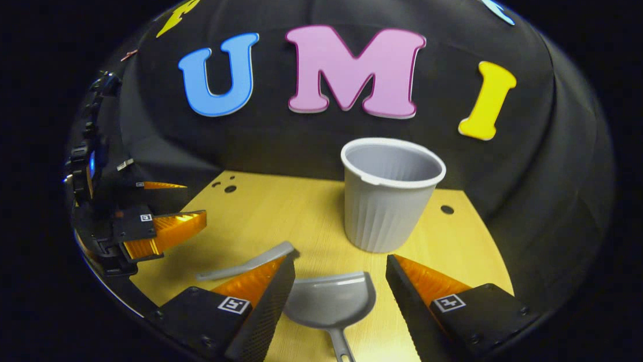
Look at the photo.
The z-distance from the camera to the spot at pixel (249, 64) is 42.2 cm.
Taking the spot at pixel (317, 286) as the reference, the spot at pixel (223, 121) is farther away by 26.8 cm.
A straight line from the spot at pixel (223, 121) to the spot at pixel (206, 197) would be 34.1 cm long.
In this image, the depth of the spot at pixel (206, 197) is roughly 64.3 cm.
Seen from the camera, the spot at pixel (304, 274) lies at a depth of 36.4 cm.
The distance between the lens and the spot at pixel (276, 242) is 45.4 cm.
